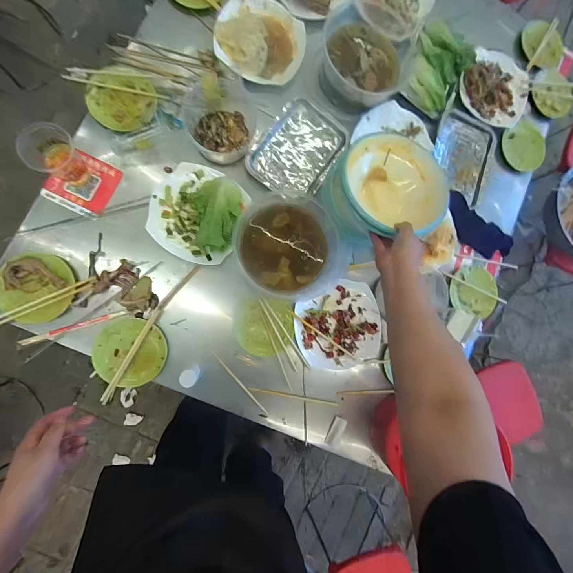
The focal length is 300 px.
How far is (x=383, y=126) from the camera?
2.536 ft

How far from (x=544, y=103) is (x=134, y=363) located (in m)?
1.29

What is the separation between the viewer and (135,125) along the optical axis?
0.64 meters

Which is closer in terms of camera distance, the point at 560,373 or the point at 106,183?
the point at 106,183

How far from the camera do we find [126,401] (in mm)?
1118

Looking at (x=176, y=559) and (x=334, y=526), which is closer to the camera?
(x=176, y=559)

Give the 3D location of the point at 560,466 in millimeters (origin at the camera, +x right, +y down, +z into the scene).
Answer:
(1125, 740, 1226)

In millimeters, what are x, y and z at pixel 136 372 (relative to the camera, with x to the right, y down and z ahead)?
(-328, 188, 652)

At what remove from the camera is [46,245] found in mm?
626

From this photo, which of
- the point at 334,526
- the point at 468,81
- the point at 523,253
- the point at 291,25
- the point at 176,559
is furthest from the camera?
the point at 523,253

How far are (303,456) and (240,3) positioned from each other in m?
1.46

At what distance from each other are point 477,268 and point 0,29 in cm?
181.4

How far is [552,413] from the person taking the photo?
1.26 m

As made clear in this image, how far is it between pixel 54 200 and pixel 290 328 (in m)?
0.58

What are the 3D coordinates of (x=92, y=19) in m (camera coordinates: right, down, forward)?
(-0.726, -0.998, 1.117)

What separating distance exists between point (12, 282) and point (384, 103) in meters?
0.93

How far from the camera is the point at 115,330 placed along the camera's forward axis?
0.63 meters

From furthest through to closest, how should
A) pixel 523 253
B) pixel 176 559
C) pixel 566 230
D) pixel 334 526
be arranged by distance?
pixel 523 253
pixel 334 526
pixel 566 230
pixel 176 559

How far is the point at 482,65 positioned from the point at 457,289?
609mm

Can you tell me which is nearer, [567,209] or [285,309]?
[285,309]

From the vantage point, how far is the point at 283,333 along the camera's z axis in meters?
0.70

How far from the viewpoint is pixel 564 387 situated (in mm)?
1259

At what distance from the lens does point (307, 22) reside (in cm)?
74.9
